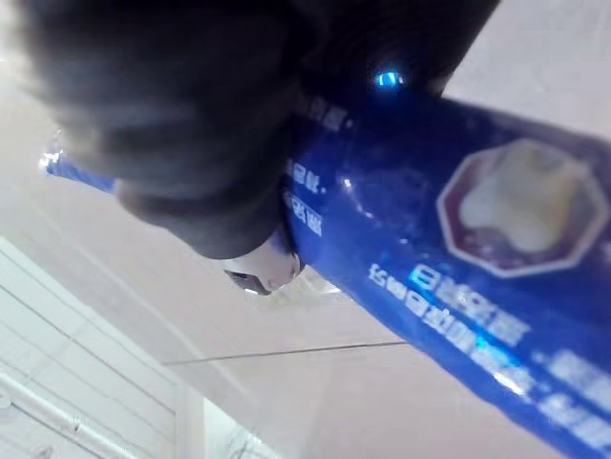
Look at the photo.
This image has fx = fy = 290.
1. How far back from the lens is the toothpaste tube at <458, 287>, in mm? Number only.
54
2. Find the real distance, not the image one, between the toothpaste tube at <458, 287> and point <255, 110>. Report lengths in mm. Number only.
54
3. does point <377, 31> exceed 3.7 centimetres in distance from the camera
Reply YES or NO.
YES
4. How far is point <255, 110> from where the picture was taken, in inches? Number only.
2.4
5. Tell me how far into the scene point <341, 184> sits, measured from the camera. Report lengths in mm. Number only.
67
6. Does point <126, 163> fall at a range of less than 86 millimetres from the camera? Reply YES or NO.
YES
